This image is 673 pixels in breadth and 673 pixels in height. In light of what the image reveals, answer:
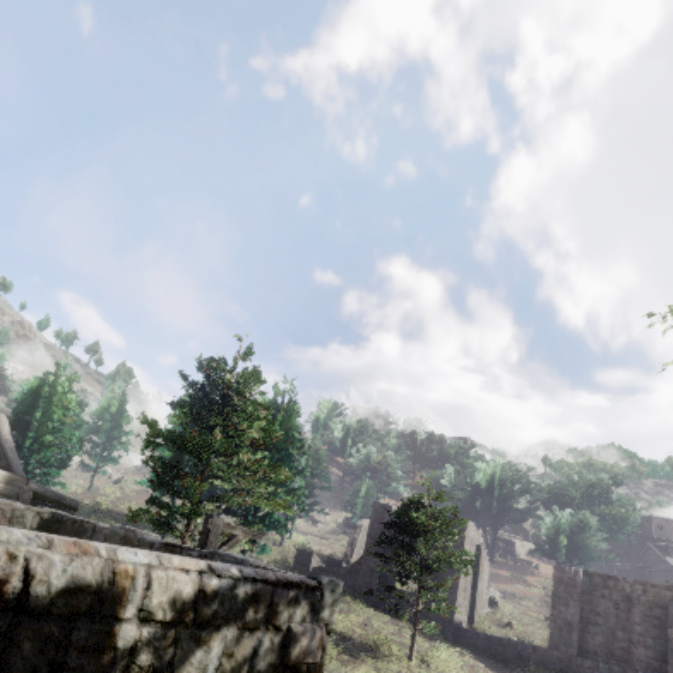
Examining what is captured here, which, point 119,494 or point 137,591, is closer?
point 137,591

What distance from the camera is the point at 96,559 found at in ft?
11.5

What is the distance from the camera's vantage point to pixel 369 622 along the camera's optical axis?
27.6 m

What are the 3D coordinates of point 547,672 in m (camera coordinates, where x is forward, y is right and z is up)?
(27.62, 10.38, -17.00)

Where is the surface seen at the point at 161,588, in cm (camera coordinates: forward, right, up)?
(396, -137, -198)

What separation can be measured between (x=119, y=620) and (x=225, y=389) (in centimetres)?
1786

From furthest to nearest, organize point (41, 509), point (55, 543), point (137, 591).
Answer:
point (41, 509) > point (137, 591) > point (55, 543)

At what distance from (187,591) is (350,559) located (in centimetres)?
4069

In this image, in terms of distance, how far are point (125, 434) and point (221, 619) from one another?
60.6 m

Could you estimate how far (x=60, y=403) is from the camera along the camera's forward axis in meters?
30.5

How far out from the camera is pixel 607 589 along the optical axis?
1161 inches

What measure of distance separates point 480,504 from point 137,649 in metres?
69.0

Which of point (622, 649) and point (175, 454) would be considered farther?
point (175, 454)

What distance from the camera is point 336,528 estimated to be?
68778mm

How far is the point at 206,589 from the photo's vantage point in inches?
171

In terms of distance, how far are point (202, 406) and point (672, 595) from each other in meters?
25.0

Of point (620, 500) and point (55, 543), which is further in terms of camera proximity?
point (620, 500)

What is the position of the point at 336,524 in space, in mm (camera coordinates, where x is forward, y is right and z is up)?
(69370, -324, -24731)

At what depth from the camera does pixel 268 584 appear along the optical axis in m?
5.02

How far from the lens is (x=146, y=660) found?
378 centimetres

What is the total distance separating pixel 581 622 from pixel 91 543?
32499mm

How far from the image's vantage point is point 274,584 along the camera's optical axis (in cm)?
510

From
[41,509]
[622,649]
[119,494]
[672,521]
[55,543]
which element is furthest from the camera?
[672,521]
